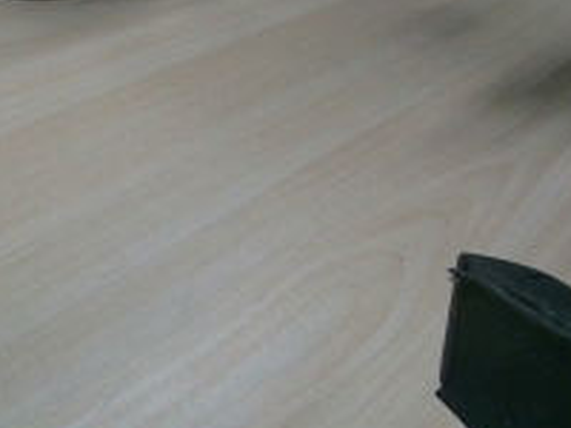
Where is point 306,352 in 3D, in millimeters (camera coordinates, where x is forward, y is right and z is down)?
(174, 5, 38)

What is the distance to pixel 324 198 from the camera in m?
0.224

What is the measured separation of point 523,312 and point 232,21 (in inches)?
10.05

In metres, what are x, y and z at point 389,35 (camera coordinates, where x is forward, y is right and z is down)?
(0.326, 0.049, -0.088)

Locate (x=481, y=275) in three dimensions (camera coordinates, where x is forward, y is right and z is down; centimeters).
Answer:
(9.3, 2.7, 0.9)

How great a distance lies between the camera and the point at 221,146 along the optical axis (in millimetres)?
234

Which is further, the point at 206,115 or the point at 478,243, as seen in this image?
the point at 206,115

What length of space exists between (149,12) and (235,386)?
20.9 centimetres

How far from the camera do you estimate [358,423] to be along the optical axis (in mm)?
161

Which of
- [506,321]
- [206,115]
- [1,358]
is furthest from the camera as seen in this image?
[206,115]

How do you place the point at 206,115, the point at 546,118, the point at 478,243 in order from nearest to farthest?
1. the point at 478,243
2. the point at 206,115
3. the point at 546,118

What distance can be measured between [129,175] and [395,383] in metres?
0.109

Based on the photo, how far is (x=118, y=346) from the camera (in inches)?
6.32

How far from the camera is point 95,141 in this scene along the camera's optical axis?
222mm

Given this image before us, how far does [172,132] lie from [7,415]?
0.127m

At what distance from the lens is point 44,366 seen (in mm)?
151

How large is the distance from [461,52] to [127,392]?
0.804 ft

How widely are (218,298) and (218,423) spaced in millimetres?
40

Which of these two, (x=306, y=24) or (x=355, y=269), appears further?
(x=306, y=24)

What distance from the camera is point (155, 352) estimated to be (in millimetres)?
162

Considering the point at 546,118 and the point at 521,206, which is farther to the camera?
the point at 546,118

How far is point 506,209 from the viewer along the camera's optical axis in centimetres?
24.0

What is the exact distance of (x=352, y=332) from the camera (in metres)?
0.183
